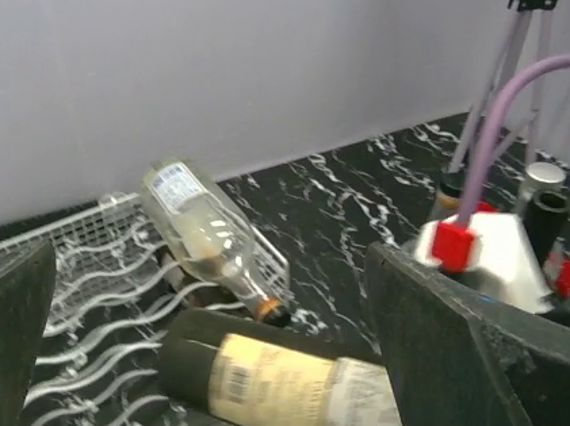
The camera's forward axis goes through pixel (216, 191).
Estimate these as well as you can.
- The bottle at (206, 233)'s position minus the fingertip position, in camera axes x right, y up, z backward, units of centimeters: what is it?
= (-0.9, -2.7, -42.4)
- quick one: x, y, z of the label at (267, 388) from the camera in centimeters? axes x right, y up, z backward.
= (3.3, -12.6, -33.6)
